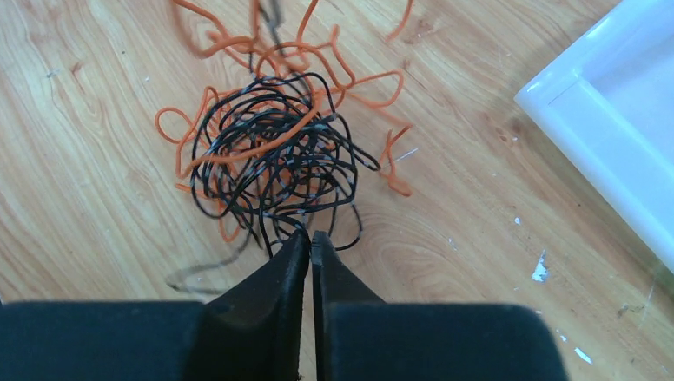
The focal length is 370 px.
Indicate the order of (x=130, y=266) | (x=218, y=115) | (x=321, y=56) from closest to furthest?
(x=130, y=266) → (x=218, y=115) → (x=321, y=56)

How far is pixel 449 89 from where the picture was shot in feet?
0.77

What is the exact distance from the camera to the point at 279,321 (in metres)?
0.07

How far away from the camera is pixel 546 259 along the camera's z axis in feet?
0.65

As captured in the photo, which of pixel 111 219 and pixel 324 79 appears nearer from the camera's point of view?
pixel 111 219

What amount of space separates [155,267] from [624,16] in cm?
25.0

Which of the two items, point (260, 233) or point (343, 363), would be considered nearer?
point (343, 363)

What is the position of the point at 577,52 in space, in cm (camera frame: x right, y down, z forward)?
(11.5, -6.6, 18.2)

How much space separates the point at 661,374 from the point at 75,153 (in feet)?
1.06

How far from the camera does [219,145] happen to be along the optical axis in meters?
0.19

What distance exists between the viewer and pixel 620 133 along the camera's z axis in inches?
6.98

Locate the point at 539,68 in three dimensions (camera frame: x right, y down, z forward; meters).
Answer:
(0.131, -0.079, 0.244)

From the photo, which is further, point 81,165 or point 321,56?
point 321,56

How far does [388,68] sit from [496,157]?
86 millimetres

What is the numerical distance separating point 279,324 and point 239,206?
0.437 ft

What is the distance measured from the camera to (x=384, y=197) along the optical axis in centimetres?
20.6

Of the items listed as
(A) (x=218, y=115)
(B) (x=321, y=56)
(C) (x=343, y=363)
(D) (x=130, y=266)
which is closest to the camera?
(C) (x=343, y=363)

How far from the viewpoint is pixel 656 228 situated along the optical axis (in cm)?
17.3

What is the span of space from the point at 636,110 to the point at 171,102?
28.3 cm

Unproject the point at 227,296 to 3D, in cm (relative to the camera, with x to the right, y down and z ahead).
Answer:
(-2.5, 2.4, 8.4)

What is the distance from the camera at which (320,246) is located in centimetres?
12.5

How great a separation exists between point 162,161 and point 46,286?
8.4 centimetres

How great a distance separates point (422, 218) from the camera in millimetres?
203
